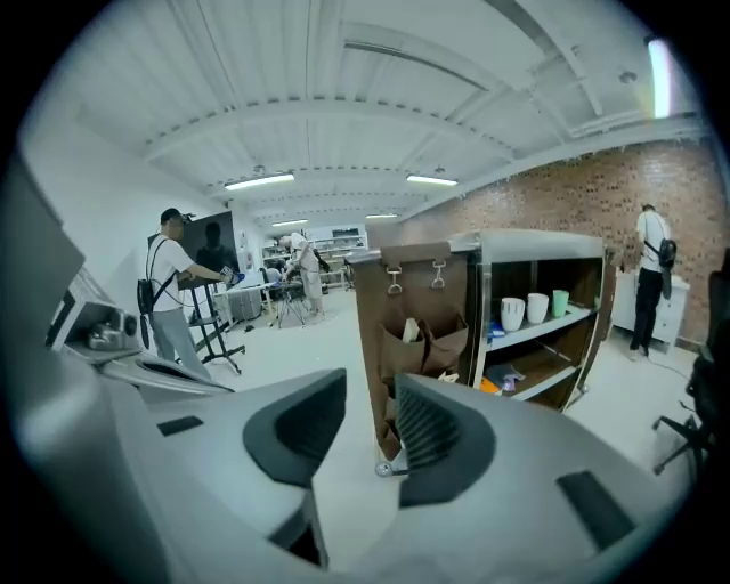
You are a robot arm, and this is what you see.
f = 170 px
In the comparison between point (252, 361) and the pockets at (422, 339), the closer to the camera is the pockets at (422, 339).
